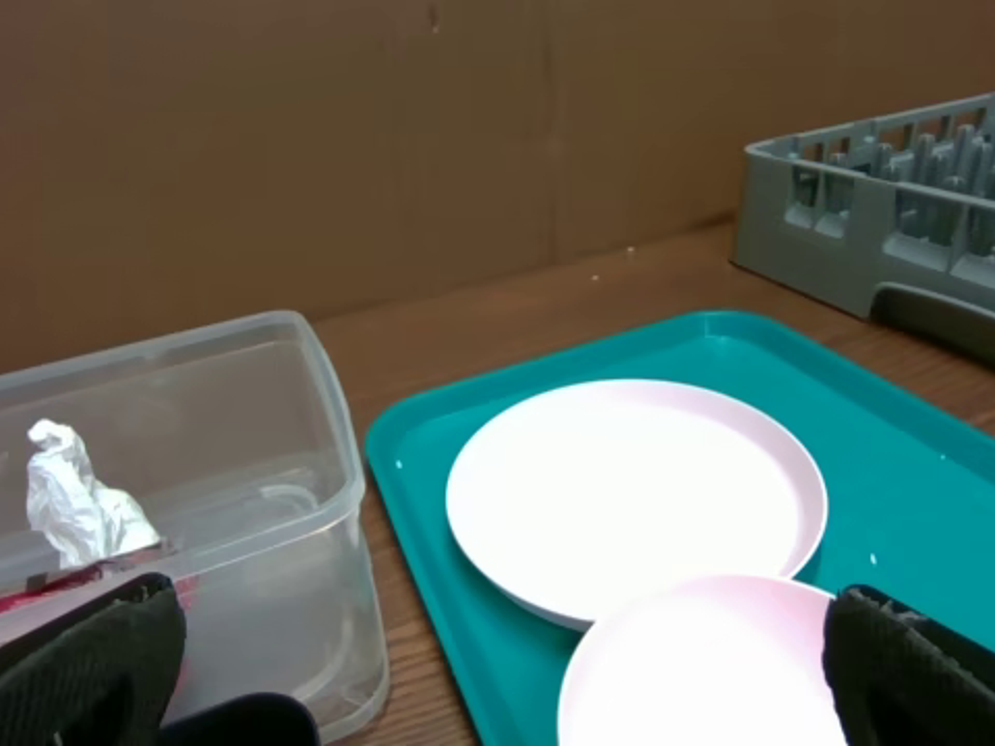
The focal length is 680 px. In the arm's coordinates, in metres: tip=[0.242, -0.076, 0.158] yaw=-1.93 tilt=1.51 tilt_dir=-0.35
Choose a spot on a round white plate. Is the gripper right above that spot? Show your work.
Round white plate: pixel (633, 485)
Where the gripper would land: below the image
Gap right in the image ~ 0.054 m
Gap up in the image ~ 0.219 m
Image right, in the arm's axes = (cos(yaw), sin(yaw)) = (cos(-1.93), sin(-1.93)) = (-0.352, -0.936)
Image up, in the arm's axes = (-sin(yaw), cos(yaw)) = (0.936, -0.352)
Move = gap right * image right + gap up * image up = 0.054 * (-0.352, -0.936) + 0.219 * (0.936, -0.352) = (0.186, -0.128) m
Target = tip + move = (0.242, -0.076) + (0.186, -0.128) = (0.428, -0.204) m
Length of the move = sqrt(0.186**2 + (-0.128)**2) = 0.226 m
Lined up (within 0.02 m)? 0.226 >= 0.02, so no
